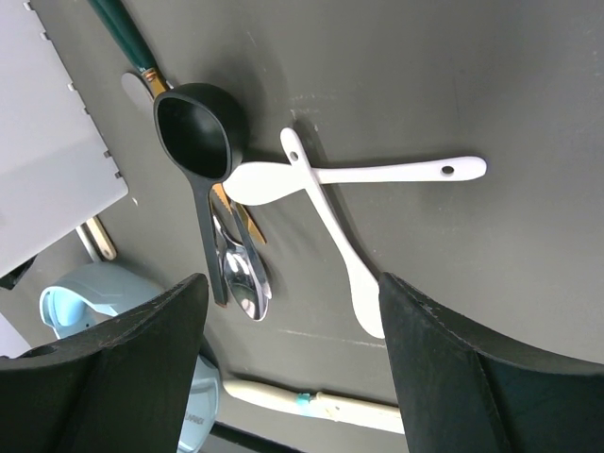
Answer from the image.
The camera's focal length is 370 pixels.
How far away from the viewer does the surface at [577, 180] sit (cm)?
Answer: 13.6 cm
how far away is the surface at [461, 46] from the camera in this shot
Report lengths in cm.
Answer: 13.0 cm
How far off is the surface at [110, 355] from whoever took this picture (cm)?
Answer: 7.2 cm
